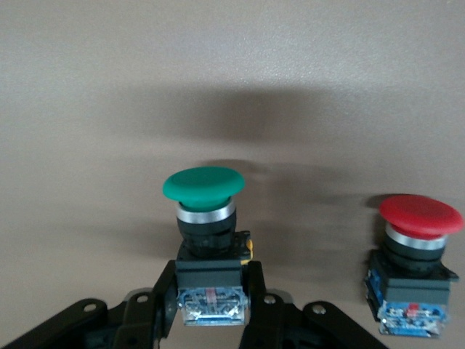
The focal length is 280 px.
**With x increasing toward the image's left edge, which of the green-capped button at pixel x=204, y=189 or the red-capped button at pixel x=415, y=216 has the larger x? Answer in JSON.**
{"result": "the green-capped button"}

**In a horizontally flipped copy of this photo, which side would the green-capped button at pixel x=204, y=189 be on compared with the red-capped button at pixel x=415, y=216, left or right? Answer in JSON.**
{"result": "right"}

